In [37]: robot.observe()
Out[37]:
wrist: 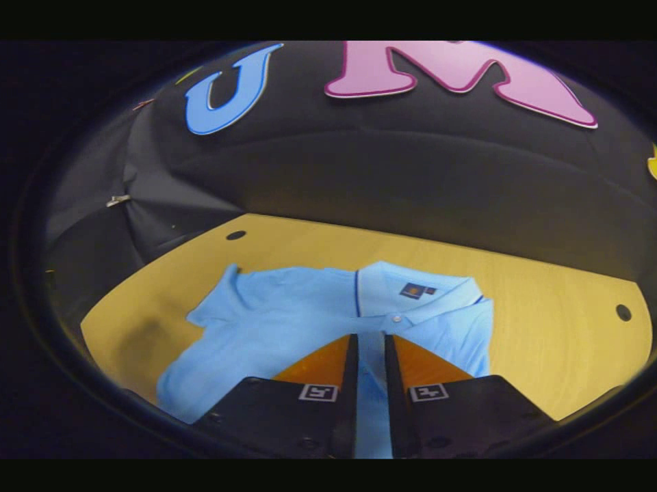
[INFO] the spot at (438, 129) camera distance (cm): 23
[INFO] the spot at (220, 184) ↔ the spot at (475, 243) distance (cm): 67
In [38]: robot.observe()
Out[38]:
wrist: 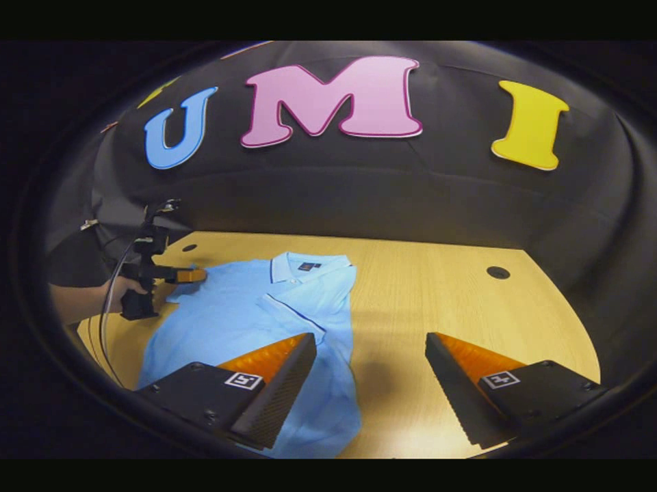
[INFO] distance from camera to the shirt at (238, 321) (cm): 34
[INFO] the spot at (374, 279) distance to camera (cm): 42
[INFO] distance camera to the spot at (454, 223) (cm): 47
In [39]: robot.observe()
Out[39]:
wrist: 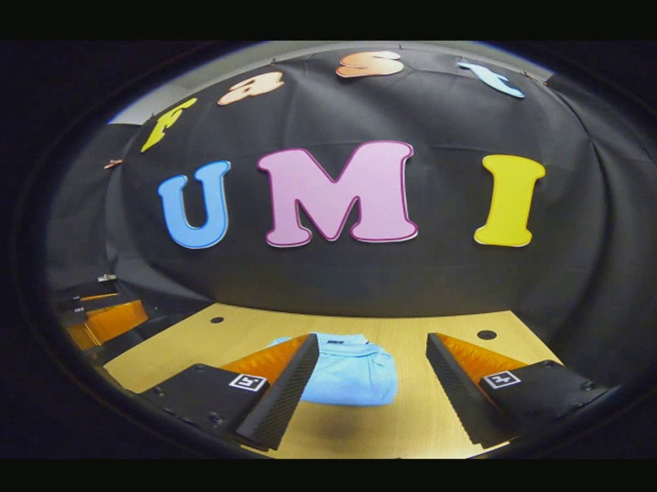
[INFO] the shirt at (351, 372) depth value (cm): 42
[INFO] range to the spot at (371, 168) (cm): 48
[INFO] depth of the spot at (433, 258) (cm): 52
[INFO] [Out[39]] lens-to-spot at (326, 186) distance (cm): 52
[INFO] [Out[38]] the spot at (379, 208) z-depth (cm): 50
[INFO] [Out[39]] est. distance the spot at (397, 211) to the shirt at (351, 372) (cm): 45
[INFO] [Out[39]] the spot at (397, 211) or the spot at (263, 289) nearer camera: spot at (397, 211)
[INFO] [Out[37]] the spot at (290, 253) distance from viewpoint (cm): 44
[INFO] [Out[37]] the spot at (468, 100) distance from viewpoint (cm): 17
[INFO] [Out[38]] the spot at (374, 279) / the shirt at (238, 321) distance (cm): 28
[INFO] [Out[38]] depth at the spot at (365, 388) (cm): 22
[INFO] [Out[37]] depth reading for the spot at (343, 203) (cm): 43
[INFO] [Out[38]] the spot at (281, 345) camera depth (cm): 13
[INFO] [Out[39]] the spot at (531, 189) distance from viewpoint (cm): 37
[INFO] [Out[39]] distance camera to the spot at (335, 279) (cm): 60
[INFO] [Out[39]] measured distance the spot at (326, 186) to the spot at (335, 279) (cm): 28
